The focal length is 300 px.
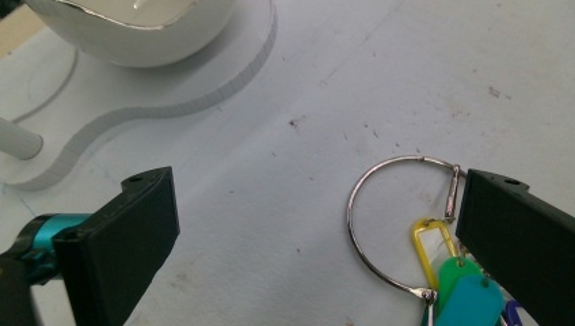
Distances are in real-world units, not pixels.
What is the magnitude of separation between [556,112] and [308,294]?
20.8 cm

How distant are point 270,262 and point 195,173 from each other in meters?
0.081

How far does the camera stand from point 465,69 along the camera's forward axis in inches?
8.63

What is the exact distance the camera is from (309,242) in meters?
0.185

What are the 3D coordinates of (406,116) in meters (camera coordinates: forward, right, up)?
(0.210, 0.085, 0.034)

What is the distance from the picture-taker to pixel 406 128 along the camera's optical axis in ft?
0.678

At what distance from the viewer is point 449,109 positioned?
0.209 metres

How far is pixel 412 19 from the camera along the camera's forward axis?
0.240 meters

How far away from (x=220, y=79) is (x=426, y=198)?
16.6cm

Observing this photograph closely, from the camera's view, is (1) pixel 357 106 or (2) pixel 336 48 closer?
(1) pixel 357 106

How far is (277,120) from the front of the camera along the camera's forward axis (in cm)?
21.8

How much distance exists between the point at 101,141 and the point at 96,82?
0.156 ft

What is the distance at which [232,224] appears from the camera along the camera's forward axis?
19.3 cm

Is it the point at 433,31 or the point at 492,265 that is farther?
the point at 433,31

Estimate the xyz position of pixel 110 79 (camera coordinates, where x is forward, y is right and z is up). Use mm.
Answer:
(227, -138, 65)

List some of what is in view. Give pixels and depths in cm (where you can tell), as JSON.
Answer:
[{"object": "bowl", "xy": [137, 33], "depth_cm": 16.5}, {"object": "ring", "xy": [351, 204]}]

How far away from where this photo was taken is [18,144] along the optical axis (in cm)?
19.9

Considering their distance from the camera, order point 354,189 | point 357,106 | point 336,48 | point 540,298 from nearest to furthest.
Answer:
point 540,298
point 354,189
point 357,106
point 336,48
